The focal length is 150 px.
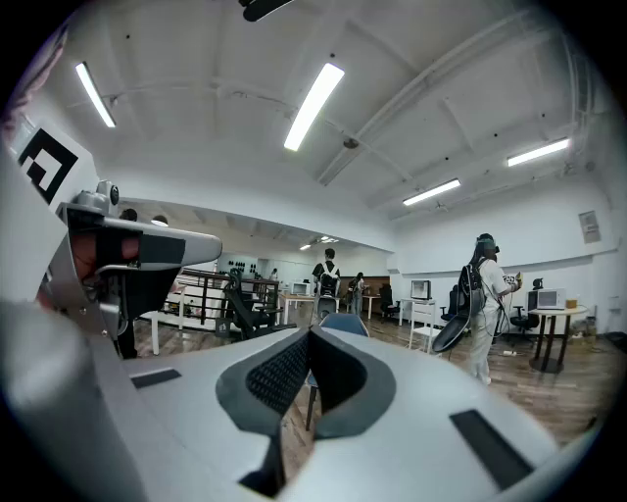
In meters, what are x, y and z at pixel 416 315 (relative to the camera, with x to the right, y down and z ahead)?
(1.435, 0.874, 1.736)

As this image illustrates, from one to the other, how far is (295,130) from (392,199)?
2.777 m

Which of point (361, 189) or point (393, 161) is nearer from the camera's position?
point (393, 161)

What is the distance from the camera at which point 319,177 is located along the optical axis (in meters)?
2.983

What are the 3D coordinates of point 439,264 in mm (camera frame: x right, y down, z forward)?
(3104, 283, 3022)

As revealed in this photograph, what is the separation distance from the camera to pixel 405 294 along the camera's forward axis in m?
3.819

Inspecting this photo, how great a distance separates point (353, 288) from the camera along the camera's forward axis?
4440mm

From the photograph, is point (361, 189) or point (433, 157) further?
point (361, 189)

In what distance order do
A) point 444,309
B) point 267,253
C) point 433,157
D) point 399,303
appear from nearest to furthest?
point 433,157 → point 444,309 → point 399,303 → point 267,253

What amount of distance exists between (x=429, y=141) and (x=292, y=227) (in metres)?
2.902

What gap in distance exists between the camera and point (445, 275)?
114.37 inches

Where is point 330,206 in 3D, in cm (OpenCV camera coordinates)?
(36.6, -104.5, 322.1)

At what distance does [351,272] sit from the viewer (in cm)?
600.9

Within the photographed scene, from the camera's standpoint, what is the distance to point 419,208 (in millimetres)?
3325

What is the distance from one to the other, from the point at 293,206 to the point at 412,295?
3.659 m

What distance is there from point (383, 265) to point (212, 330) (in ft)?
15.981

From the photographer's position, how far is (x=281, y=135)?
6.929 ft

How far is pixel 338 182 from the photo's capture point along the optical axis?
3281 millimetres

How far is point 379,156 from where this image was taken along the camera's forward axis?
2145 millimetres

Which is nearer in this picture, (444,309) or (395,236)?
(444,309)

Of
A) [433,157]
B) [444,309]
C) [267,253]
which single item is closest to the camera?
[433,157]

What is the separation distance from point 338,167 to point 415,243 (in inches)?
115.98

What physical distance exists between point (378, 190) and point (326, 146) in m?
1.755
